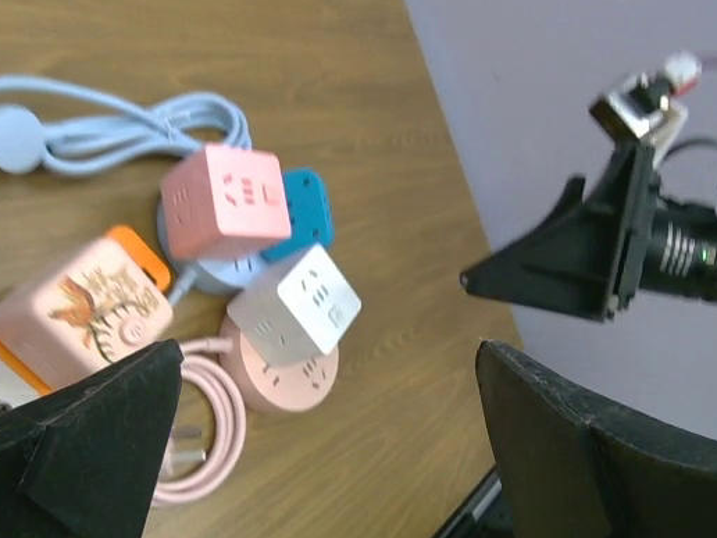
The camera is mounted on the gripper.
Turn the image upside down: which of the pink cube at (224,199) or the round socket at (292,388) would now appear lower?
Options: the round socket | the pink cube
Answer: the pink cube
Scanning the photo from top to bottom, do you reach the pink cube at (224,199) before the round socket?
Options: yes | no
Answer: yes
